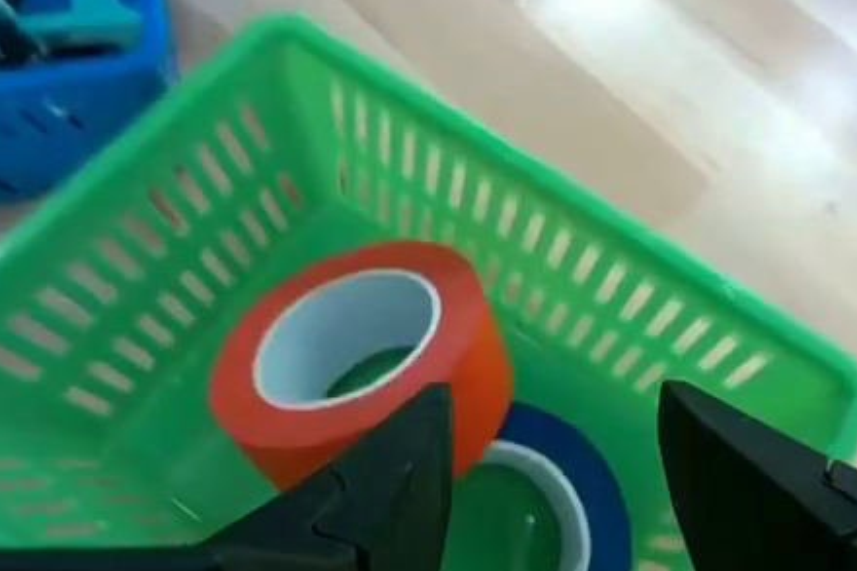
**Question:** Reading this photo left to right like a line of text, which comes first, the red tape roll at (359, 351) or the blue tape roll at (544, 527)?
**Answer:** The red tape roll

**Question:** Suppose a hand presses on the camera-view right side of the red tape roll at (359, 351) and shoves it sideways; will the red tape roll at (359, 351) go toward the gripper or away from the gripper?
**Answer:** Away from the gripper

